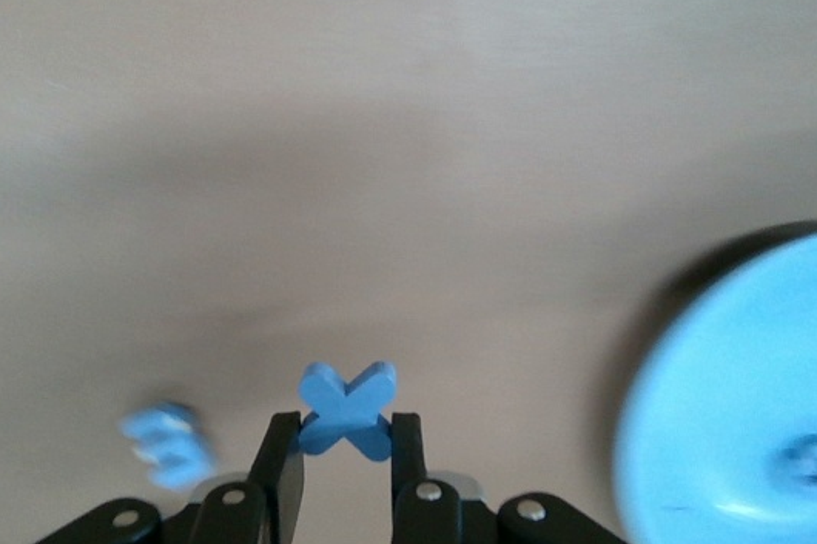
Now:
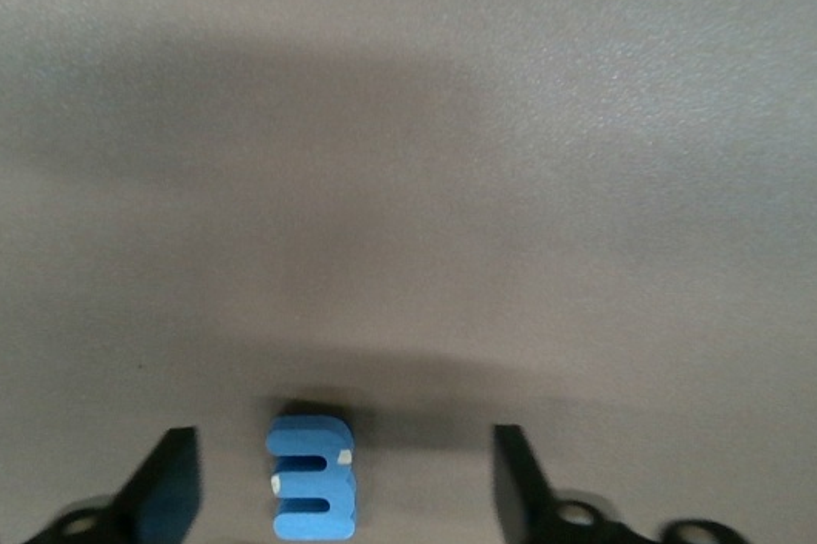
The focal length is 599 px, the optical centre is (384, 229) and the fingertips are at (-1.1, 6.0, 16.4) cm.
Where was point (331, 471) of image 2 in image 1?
[177, 437]
